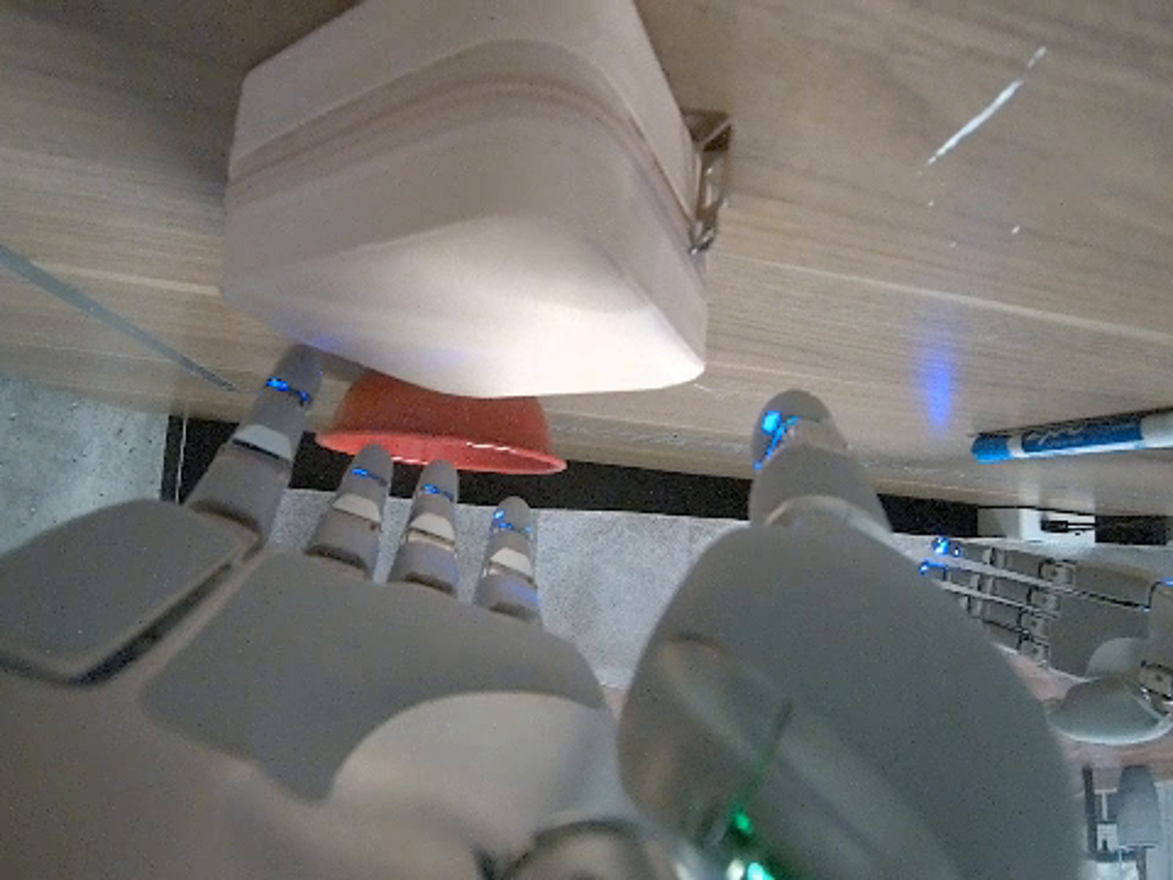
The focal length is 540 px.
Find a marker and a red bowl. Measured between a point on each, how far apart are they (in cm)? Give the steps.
Marker: pixel (1169, 429), depth ≈ 30.1 cm
Red bowl: pixel (475, 431), depth ≈ 28.9 cm
Difference across the image ≈ 38.4 cm
Depth difference = 30.1 - 28.9 = 1.2 cm
Distance = √(difference across the image² + depth difference²) = √(38.4² + 1.2²) = 38.4 cm
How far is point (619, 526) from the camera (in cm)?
76.3
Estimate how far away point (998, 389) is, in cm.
29.9
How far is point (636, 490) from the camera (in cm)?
78.1
